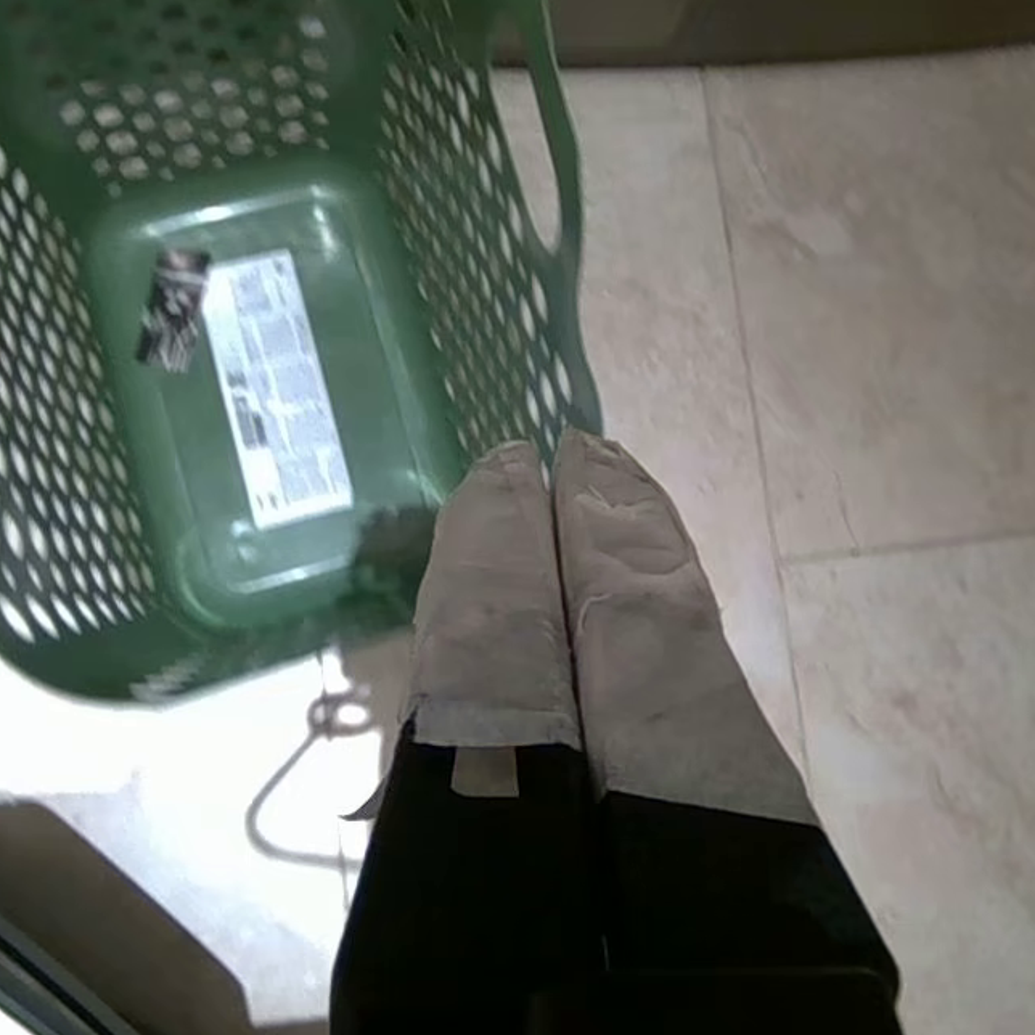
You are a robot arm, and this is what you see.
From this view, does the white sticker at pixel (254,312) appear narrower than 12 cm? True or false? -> True.
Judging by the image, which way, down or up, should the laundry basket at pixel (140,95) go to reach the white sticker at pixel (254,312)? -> Down.
